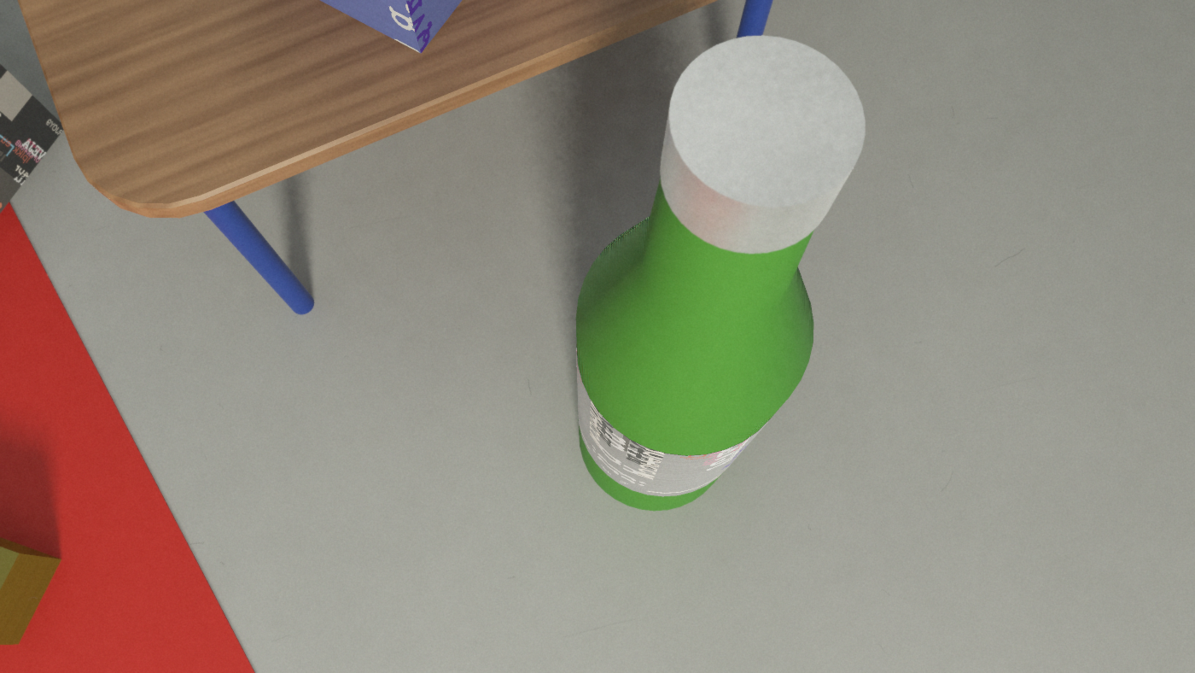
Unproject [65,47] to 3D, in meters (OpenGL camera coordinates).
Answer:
(-0.156, 0.085, -0.261)

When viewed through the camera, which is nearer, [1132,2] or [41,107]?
[41,107]

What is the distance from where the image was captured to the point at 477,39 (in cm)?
26.4

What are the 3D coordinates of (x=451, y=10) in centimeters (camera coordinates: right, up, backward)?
(-4.3, 9.7, -26.5)

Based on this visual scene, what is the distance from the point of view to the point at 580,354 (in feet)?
0.73

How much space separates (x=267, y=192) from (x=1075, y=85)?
36.7 centimetres

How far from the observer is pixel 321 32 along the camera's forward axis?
264mm

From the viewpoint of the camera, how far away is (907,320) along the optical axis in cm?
37.2

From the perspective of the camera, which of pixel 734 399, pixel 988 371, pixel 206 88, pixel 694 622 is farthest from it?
pixel 988 371

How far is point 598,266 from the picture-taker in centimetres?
21.9

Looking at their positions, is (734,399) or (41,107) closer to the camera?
(734,399)

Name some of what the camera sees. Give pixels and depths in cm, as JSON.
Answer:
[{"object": "bottle", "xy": [713, 272], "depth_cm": 15.8}]

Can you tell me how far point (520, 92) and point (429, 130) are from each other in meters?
0.04

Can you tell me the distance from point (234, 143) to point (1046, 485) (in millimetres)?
318

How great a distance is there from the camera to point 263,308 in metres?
0.37

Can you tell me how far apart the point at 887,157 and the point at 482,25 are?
20.9cm

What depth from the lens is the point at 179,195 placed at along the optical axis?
0.810ft

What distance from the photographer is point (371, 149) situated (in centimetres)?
39.4
